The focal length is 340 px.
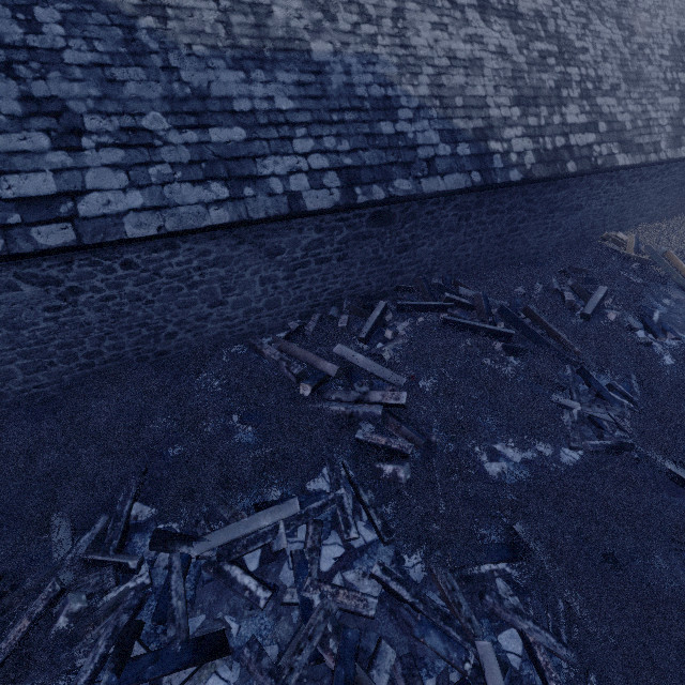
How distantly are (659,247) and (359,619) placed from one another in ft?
45.0

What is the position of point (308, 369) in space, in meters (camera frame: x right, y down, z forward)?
(-0.69, 0.56, 6.98)

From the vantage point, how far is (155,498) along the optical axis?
5.00 meters

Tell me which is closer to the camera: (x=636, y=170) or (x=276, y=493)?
(x=276, y=493)

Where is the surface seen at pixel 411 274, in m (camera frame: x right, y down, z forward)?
(1.68, -1.66, 8.35)

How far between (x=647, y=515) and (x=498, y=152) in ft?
23.6

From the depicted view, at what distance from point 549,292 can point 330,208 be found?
696cm

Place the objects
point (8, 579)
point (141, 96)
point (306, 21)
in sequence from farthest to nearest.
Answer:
point (306, 21) → point (141, 96) → point (8, 579)

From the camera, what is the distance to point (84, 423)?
17.3 ft

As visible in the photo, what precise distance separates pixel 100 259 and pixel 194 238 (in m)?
1.30

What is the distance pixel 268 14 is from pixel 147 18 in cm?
189

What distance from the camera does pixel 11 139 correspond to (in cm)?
424

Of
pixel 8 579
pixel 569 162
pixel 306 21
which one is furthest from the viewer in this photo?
pixel 569 162

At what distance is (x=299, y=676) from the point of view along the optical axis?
3.68 meters

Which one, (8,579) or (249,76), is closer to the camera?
(8,579)

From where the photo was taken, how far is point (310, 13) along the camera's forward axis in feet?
19.5

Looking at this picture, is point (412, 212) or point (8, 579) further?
point (412, 212)

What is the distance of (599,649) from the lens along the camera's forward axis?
13.1 feet

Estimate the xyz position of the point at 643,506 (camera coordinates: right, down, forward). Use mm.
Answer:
(4539, 2475, 5160)

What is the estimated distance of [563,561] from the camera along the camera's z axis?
4.62 m

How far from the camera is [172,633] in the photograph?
12.5ft

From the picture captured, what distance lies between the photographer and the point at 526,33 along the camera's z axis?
322 inches

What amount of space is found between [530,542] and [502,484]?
782 millimetres
